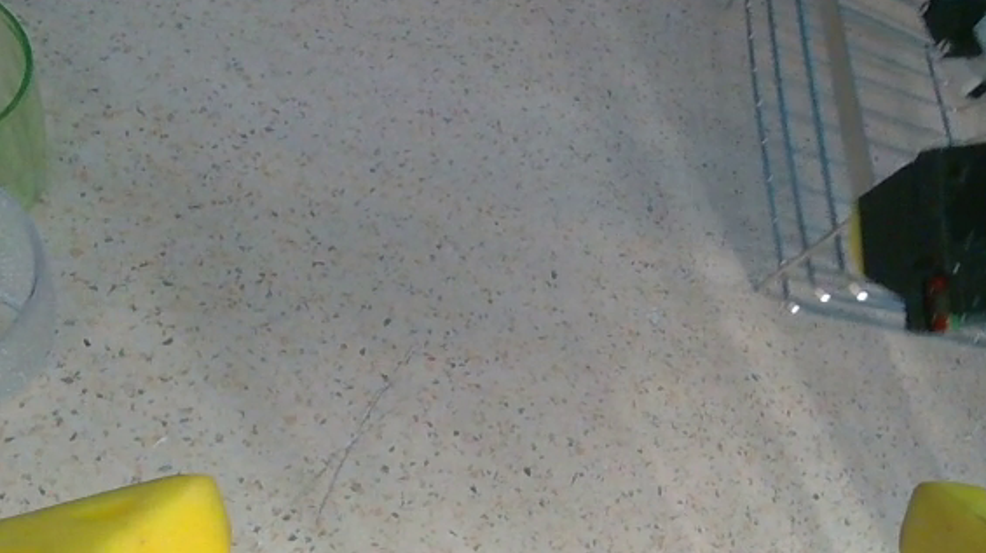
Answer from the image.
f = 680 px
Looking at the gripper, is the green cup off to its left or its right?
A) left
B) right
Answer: A
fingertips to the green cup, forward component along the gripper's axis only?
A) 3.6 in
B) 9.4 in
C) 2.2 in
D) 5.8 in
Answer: D
